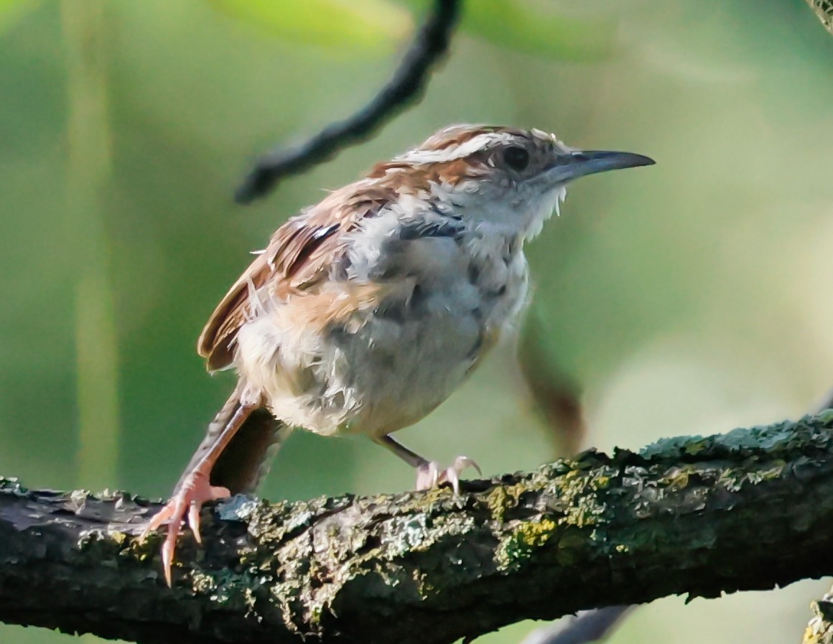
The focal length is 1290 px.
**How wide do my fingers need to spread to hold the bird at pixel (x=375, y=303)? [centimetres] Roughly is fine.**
5

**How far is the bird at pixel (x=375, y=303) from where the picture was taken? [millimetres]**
212

